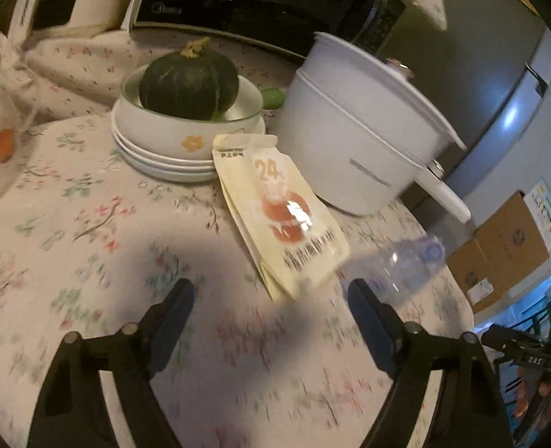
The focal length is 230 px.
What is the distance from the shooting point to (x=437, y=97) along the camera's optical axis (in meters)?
0.398

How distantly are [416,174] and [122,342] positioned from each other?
1.029 feet

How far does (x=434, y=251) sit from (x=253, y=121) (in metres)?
0.314

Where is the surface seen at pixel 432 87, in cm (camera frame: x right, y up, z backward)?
(40.7, 35.0, -40.0)

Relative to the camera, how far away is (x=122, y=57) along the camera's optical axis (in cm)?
19.8

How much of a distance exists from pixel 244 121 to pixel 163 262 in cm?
13.3

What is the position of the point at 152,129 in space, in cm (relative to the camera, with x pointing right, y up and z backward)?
(-9.6, 7.4, -14.9)

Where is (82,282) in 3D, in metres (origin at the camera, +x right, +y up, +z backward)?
(-0.137, -0.042, -0.115)

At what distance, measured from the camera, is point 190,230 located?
183 millimetres

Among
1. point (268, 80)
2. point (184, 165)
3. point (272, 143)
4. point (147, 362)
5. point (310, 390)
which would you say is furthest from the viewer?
point (268, 80)

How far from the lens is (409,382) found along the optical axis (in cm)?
4.8

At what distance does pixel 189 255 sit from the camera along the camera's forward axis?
6.69 inches

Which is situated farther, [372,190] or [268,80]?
[268,80]

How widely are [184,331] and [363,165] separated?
225 millimetres

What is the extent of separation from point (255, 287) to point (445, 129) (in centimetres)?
24.4

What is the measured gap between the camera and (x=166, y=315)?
0.080 metres

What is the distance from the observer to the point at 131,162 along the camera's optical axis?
0.179 meters

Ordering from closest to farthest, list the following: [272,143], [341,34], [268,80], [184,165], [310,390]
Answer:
1. [310,390]
2. [184,165]
3. [272,143]
4. [341,34]
5. [268,80]

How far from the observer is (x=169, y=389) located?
0.345ft

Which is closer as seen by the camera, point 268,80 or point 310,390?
point 310,390

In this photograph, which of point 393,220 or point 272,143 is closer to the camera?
point 272,143

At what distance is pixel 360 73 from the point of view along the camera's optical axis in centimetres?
17.0

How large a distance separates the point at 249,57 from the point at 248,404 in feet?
1.472
